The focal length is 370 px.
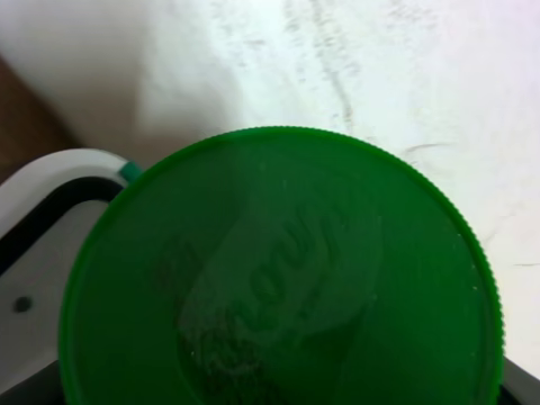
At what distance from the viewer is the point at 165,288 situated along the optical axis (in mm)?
71

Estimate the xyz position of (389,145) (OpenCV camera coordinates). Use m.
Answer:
(0.050, -0.024, 0.152)

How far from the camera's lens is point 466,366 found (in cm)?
6.0

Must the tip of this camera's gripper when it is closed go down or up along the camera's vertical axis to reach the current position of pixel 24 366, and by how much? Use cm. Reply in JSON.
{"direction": "down", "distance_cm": 2.6}

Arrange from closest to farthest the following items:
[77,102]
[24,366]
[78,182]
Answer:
[78,182] → [24,366] → [77,102]

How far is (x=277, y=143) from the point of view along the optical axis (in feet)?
0.238

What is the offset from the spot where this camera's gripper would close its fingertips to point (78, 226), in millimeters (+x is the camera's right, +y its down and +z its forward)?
(-56, -28, 10)

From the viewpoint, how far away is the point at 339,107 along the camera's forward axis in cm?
14.7

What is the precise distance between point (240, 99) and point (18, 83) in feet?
0.363

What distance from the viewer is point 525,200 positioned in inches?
5.99

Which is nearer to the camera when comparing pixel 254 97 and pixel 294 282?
pixel 294 282

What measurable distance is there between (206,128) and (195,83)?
22 mm

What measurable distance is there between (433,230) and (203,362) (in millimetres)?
51

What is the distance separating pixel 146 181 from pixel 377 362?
0.183 ft

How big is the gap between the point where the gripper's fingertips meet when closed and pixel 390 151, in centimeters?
9.6

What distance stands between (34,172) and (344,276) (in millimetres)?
79

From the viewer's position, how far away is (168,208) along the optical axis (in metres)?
0.072

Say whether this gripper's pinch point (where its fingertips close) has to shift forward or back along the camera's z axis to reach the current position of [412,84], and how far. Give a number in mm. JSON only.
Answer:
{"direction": "forward", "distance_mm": 38}

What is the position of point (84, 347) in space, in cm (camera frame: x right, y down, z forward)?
(-3.2, 2.5, 6.3)

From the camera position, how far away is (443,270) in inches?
2.64

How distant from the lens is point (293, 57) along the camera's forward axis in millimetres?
139

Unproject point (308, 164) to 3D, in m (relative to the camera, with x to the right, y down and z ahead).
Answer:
(0.008, -0.007, 0.073)

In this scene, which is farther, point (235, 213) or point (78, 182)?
point (78, 182)

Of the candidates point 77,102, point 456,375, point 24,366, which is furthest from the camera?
point 77,102

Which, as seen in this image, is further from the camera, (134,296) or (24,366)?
(24,366)

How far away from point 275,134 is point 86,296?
46 mm

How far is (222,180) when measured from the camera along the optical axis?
73 millimetres
